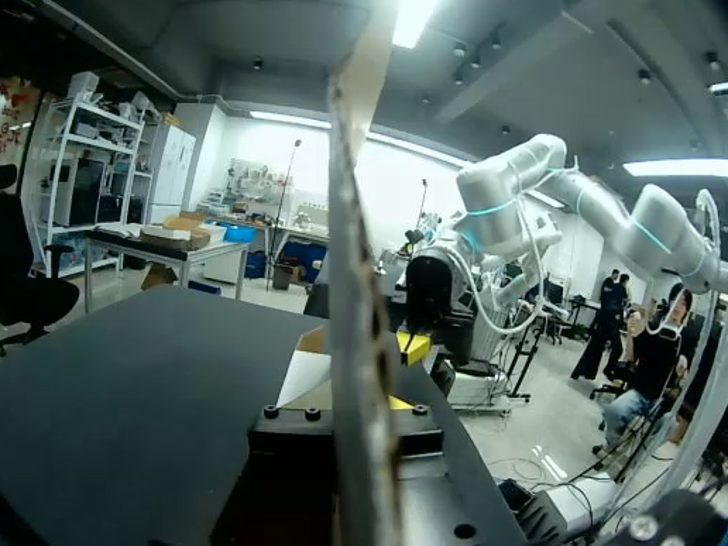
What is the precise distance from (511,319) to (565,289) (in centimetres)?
377.9

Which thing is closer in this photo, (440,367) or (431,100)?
(440,367)

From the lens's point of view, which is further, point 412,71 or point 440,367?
point 412,71

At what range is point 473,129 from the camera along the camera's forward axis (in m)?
4.383

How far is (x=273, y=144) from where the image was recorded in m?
4.462

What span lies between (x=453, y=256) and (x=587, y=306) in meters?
5.513

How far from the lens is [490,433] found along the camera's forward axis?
1551 millimetres

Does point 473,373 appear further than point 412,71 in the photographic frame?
No

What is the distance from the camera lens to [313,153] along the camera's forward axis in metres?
4.580

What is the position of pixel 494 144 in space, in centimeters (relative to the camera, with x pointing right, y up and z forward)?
(229.3, 222.0, 447.0)

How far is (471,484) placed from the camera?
0.273m

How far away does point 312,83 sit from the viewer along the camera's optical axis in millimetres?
4008

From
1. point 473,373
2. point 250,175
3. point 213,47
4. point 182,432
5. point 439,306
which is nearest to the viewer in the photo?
point 182,432

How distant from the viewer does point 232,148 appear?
434.5cm

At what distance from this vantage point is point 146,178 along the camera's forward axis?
2788 mm

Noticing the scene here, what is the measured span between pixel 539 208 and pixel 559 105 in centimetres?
264.1

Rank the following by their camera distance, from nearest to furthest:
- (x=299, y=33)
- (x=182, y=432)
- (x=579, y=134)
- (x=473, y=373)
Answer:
(x=182, y=432)
(x=473, y=373)
(x=299, y=33)
(x=579, y=134)

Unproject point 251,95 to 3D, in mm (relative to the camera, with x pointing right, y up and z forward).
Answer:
(-1740, 2863, 3886)

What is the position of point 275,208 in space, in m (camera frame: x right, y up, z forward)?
(-1.413, 1.055, 4.574)

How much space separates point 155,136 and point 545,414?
503.1cm

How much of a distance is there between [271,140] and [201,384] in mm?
4916

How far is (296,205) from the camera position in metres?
4.634

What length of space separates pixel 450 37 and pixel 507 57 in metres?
0.792
